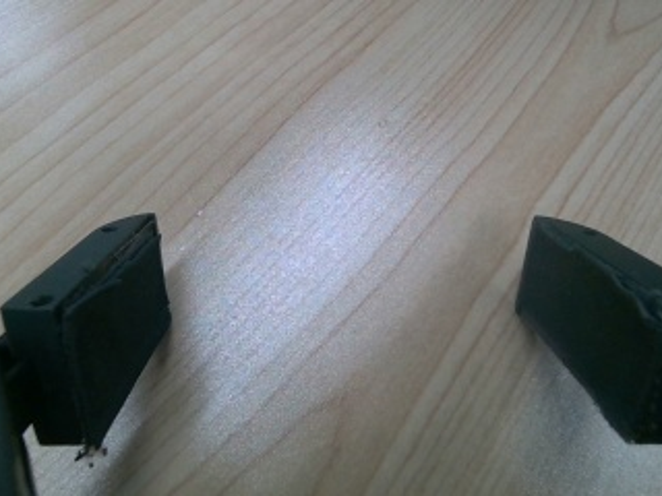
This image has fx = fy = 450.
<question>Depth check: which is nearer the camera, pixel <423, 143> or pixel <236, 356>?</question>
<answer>pixel <236, 356></answer>
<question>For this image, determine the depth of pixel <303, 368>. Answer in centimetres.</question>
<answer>9.6 cm</answer>
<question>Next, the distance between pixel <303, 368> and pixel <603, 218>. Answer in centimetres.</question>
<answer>8.5 cm</answer>
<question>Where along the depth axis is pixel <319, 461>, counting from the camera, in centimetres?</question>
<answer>8.9 cm</answer>
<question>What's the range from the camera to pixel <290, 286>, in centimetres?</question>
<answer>10.4 cm</answer>
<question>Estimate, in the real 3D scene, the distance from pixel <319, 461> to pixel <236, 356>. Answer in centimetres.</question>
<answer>2.7 cm</answer>
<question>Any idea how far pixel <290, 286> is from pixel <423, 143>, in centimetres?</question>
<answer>5.4 cm</answer>
